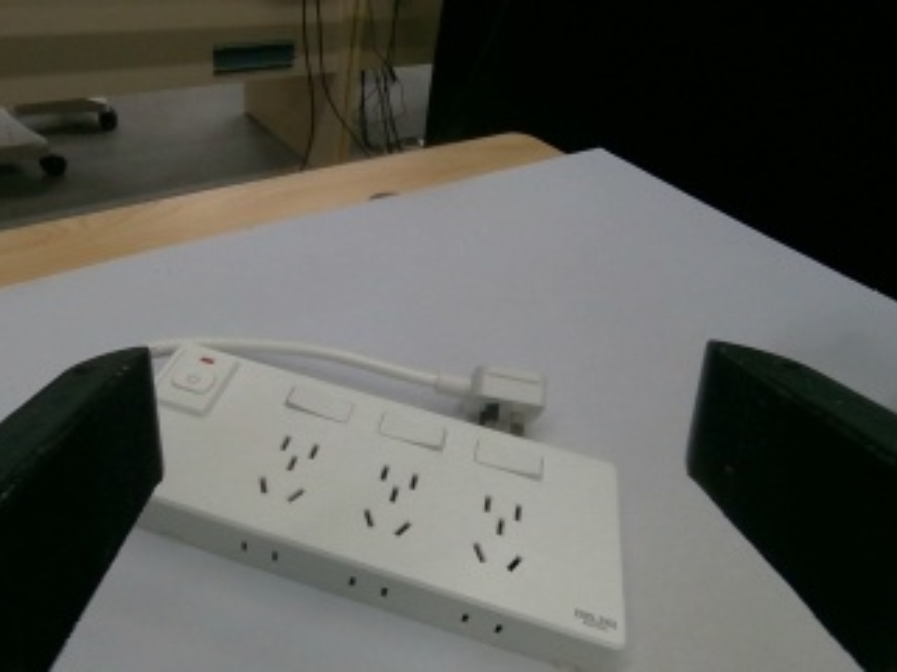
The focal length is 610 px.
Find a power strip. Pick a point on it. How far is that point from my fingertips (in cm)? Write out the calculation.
Where the fingertips would meet: pixel (411, 376), depth ≈ 11.4 cm
Power strip: pixel (435, 516), depth ≈ 24.2 cm
Forward = object depth - fingertip depth = 24.2 - 11.4 = 12.8 cm
Right of the fingertips ≈ 2.1 cm
Down from the fingertips ≈ 6.4 cm
Straight-line distance = sqrt(forward^2 + right^2 + down^2) = sqrt(12.8^2 + 2.1^2 + 6.4^2) = 14.5 cm
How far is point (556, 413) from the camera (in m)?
0.329
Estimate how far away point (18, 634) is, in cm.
6.4
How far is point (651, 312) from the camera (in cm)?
41.1
